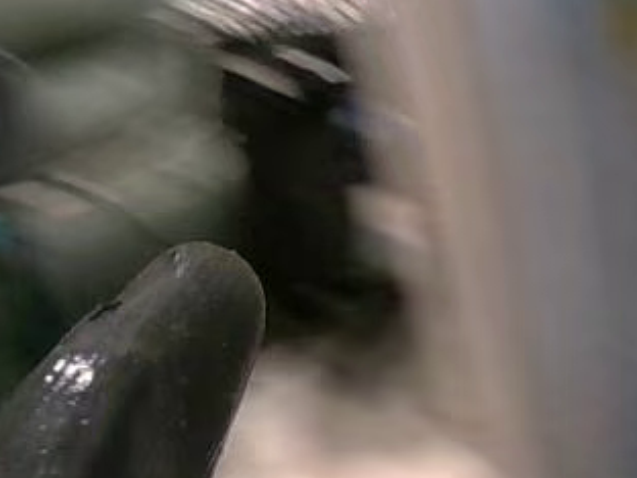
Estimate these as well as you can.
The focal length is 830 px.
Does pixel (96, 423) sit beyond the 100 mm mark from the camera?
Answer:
No
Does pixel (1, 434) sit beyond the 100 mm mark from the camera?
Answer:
No
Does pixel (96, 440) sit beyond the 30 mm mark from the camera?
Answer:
Yes
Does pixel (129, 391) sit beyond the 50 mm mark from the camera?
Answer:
Yes
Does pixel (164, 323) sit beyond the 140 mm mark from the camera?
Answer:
No
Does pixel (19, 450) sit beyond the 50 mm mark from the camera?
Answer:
Yes
